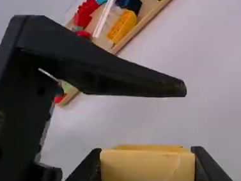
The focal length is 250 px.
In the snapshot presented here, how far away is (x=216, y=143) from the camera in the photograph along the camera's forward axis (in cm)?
24.2

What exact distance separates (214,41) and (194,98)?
7.7 cm

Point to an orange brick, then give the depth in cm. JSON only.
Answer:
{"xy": [123, 25], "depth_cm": 42.6}

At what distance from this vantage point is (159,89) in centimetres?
12.2

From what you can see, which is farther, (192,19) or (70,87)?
(70,87)

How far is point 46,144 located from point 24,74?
384 millimetres

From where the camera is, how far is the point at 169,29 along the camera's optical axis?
1.222 ft

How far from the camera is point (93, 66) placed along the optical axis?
118 millimetres

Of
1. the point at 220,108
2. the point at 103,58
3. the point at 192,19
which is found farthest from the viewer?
the point at 192,19

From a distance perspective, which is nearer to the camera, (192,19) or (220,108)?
(220,108)

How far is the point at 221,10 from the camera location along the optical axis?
31.1 centimetres

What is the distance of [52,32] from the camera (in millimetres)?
123

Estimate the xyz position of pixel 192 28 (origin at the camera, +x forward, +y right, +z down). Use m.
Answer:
(0.337, 0.101, -0.086)

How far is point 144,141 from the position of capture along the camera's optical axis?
0.313m

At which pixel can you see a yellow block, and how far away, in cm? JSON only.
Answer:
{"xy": [148, 174], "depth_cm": 8.5}

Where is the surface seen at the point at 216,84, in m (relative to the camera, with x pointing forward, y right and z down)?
(0.270, 0.107, -0.007)

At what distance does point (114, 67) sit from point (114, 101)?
10.90 inches

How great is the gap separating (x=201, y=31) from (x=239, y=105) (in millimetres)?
126

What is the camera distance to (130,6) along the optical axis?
437 millimetres
